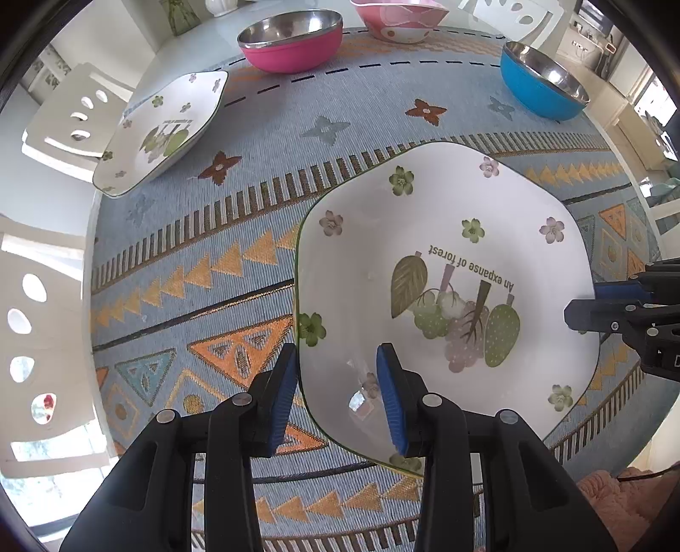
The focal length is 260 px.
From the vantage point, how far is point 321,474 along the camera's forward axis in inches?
5.38

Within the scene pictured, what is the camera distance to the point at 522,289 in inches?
5.39

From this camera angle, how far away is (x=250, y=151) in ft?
0.657

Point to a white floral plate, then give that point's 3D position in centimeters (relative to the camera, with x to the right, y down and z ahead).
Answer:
(446, 271), at (6.4, -0.7, 14.4)

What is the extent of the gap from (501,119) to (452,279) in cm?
20.3

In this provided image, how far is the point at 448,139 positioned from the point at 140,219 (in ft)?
0.973

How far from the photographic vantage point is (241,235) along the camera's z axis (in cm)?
18.0

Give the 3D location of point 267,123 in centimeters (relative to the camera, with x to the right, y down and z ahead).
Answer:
(-6.6, -15.1, 20.8)

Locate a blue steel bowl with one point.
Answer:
(540, 83)

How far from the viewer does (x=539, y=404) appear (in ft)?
0.396

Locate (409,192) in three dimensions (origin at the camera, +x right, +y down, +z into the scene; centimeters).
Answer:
(4.3, -5.4, 14.4)

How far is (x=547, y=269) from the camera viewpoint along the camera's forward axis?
0.431ft

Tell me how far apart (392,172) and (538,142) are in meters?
0.203

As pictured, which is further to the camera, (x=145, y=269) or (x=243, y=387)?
(x=145, y=269)

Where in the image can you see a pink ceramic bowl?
(399, 18)

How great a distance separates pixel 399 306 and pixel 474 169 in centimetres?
9.8

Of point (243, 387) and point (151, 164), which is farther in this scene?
point (151, 164)

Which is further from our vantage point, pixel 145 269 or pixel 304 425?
pixel 145 269

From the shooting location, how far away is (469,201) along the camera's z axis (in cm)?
14.6

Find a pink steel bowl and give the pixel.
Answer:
[293, 40]

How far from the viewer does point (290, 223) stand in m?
0.178
